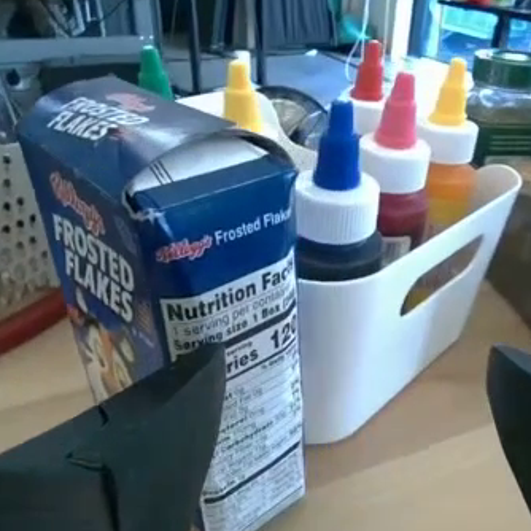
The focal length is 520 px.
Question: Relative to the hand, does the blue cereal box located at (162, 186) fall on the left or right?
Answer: left

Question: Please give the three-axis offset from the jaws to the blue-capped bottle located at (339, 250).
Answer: left by 0.0 in / up by 0.4 in / forward by 2.2 in

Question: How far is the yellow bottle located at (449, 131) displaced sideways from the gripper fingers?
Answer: right by 1.9 in

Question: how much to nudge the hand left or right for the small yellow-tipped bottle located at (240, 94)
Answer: left by 1.4 in

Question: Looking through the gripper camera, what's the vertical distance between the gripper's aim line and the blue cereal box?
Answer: up by 1.5 in

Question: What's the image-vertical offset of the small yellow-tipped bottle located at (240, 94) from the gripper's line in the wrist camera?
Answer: up by 2.1 in

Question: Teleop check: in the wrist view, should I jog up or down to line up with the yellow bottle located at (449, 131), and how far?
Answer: up by 1.6 in

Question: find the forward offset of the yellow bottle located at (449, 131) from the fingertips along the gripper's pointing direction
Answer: approximately 4.9 in

